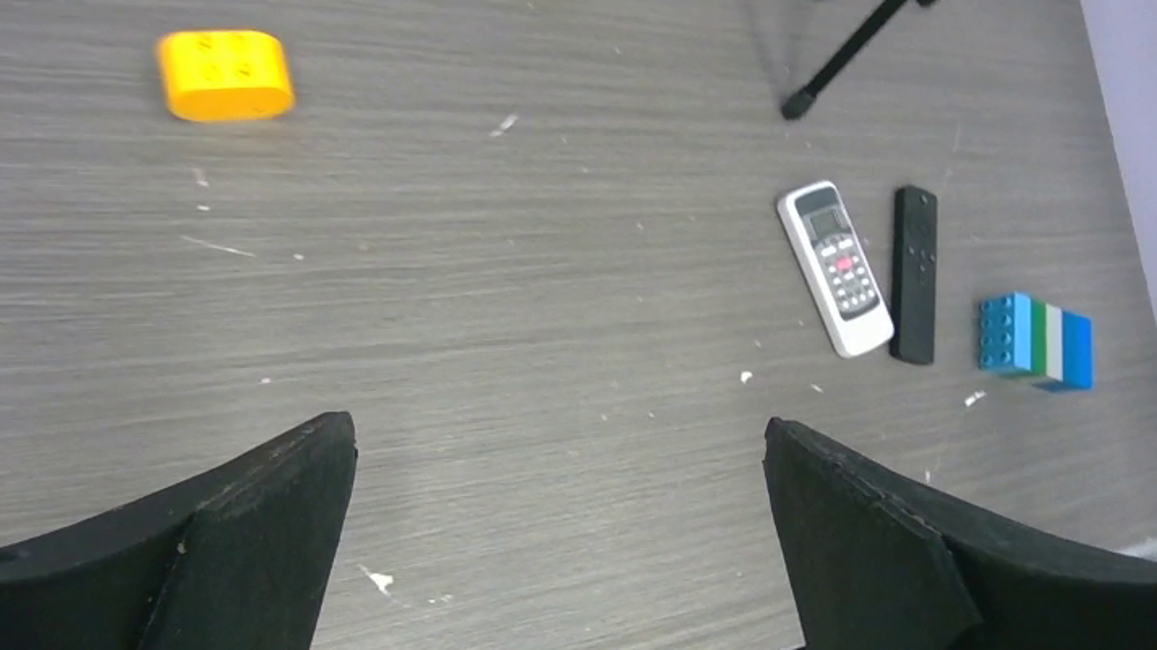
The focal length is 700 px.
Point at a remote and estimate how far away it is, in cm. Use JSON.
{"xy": [825, 242], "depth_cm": 53.2}
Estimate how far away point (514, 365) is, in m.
0.439
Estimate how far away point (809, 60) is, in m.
0.581
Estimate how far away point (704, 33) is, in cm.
54.3
